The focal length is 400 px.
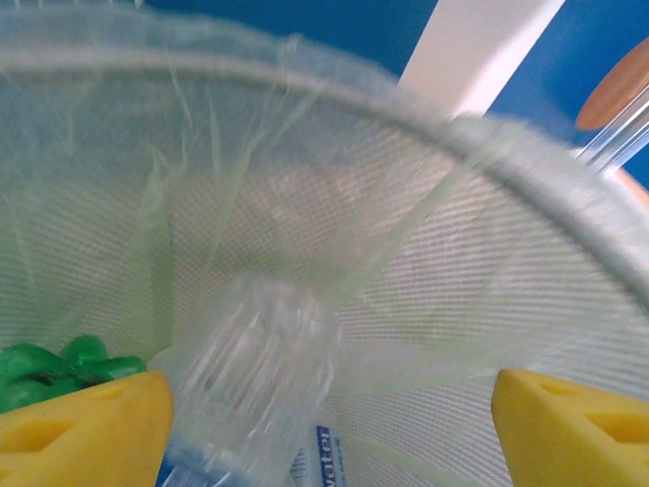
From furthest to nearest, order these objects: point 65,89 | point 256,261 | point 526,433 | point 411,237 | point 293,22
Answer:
point 293,22 > point 256,261 > point 411,237 > point 65,89 > point 526,433

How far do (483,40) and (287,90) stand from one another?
0.244 metres

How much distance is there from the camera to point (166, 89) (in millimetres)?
119

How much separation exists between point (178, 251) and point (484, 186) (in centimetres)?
12.8

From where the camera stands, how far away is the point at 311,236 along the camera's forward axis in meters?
0.178

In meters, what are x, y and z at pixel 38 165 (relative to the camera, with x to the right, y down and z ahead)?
(-0.084, -0.022, 0.115)

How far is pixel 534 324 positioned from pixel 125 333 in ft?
0.617

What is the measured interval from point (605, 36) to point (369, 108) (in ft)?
1.181

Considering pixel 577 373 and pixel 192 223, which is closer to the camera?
pixel 577 373

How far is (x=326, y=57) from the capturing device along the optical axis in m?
0.138

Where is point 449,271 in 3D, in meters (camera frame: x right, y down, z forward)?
(0.050, 0.011, 0.159)

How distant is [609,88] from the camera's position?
0.445 m

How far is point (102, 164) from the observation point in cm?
12.7

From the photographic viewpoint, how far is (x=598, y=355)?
0.129m

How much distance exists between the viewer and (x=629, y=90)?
466mm

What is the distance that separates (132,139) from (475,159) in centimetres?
11.4

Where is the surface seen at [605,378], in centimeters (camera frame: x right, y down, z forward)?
(9.0, 4.4, 12.7)

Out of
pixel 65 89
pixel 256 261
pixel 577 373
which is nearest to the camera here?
pixel 65 89

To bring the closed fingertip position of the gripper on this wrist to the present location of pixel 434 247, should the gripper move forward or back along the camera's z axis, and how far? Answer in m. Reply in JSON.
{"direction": "forward", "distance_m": 0.065}

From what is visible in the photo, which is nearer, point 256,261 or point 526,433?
point 526,433

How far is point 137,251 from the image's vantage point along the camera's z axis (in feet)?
0.543

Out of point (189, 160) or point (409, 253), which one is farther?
point (409, 253)

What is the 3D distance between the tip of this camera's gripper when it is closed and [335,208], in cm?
8.6

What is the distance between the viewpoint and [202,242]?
0.177 metres

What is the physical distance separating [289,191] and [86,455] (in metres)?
0.114

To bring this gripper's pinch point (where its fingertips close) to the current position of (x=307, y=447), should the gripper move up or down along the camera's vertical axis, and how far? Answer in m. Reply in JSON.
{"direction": "down", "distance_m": 0.084}

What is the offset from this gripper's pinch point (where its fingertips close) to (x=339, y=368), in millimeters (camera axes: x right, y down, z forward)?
(6, 33, 123)
